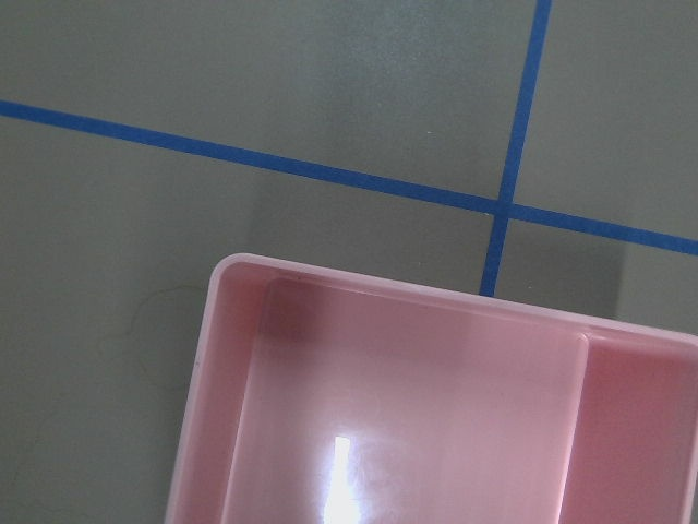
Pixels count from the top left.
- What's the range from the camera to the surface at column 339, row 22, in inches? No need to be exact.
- 13 in
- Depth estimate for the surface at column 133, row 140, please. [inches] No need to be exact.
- 13 in
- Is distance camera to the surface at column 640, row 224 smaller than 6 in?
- No
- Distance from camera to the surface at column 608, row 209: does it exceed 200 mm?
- Yes
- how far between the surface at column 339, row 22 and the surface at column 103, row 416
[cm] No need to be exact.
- 31 cm
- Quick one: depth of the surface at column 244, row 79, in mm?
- 341 mm
